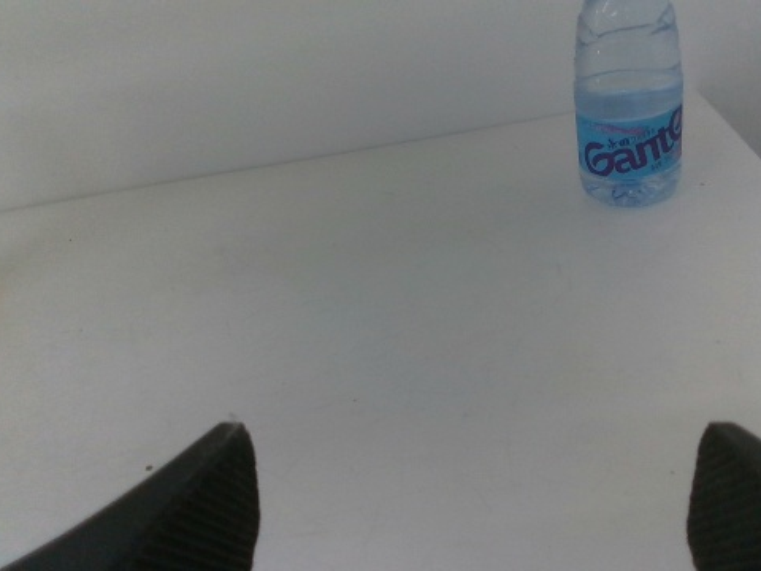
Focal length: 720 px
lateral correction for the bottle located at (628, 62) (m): right by 0.103
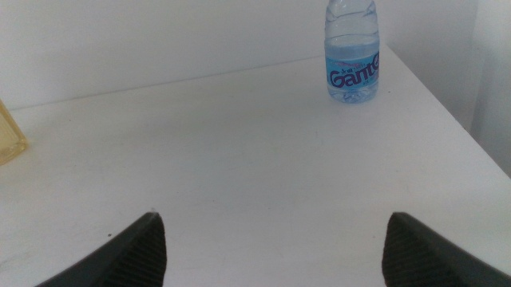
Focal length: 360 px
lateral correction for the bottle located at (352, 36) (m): right by 0.104
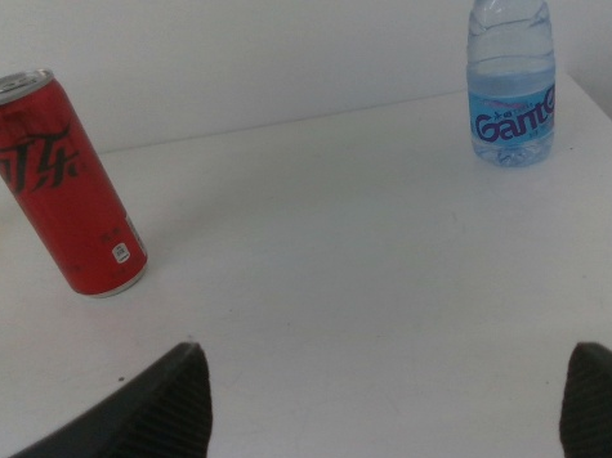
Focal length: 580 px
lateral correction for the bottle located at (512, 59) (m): right by 0.104
